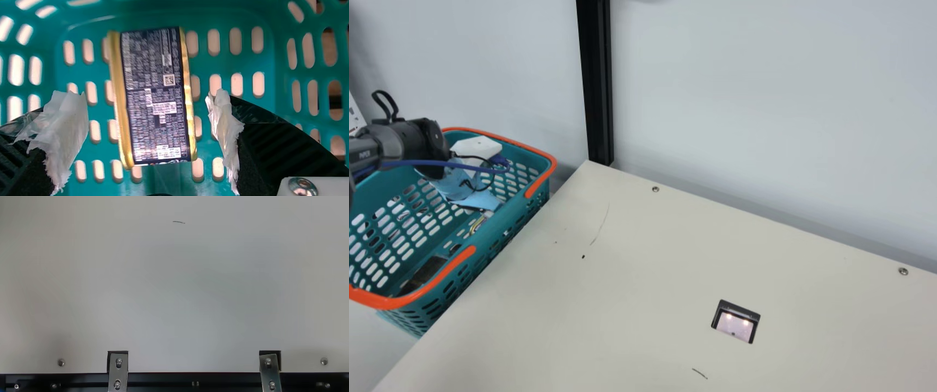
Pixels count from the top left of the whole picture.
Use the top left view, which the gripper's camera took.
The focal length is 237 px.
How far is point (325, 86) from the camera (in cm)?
14.6
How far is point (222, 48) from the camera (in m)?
0.199
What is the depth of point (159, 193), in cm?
21.4
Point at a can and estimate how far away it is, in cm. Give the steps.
Position in the image: (155, 96)
Edges: (145, 29), (159, 163)
Apparent size = √((159 - 145)² + (163 - 29)²) = 135 px
Actual size ≈ 8.8 cm
Depth = focal length × actual size / apparent size = 237 × 8.8 / 135 = 15.4 cm
